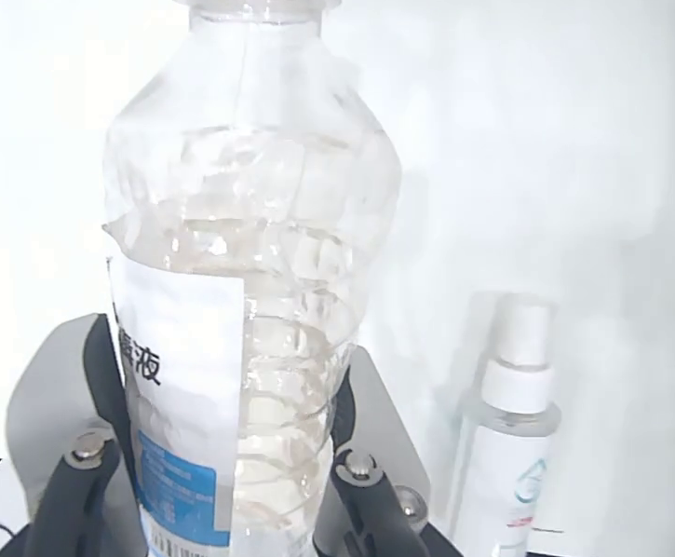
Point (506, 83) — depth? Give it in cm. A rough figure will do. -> The camera is 20 cm from point (506, 83).
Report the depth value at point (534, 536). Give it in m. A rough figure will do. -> The camera is 0.26 m from point (534, 536).
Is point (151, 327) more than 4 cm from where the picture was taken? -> yep
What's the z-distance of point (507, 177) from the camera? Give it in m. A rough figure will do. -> About 0.21 m.
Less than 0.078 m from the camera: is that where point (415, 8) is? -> nope
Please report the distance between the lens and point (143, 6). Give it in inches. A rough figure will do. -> Depth: 7 in.
